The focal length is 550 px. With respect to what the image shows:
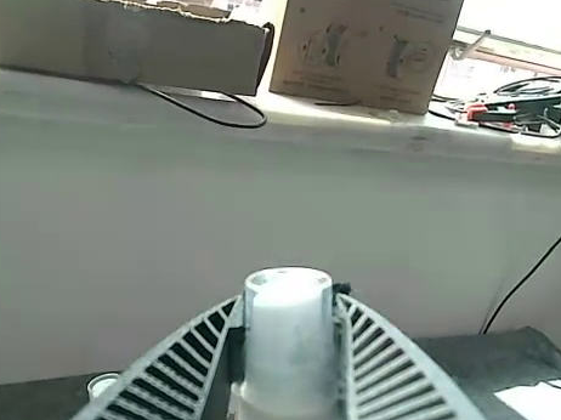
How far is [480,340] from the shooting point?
0.696 meters

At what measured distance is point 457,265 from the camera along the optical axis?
0.644 m

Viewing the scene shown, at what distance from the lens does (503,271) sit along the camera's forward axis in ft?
2.251

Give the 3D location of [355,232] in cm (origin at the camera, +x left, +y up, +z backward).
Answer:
(-7.6, -2.3, -55.9)

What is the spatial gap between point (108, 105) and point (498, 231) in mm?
479

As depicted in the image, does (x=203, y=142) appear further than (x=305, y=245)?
No

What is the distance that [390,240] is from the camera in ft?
1.917

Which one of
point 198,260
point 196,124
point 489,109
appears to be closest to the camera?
point 196,124

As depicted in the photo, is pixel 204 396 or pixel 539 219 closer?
pixel 204 396

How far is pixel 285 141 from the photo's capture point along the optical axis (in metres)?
0.439

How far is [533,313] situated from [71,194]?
62.2 cm

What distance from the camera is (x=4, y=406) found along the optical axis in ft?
1.430

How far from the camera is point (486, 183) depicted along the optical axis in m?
0.609

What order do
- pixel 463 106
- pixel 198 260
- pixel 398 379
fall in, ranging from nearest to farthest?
pixel 398 379 < pixel 198 260 < pixel 463 106

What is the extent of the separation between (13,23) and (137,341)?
0.285 metres

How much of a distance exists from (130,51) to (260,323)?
0.280 meters

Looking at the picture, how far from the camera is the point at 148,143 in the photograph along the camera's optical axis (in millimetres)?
431

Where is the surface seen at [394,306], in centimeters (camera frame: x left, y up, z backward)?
(-13.0, -11.1, -62.6)

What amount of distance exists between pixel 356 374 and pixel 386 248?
0.490m

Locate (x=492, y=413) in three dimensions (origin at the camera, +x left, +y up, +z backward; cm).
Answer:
(-21.6, -20.7, -55.7)

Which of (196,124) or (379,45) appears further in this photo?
(379,45)

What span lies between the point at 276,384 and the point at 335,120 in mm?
348

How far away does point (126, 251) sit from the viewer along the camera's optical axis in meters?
0.459
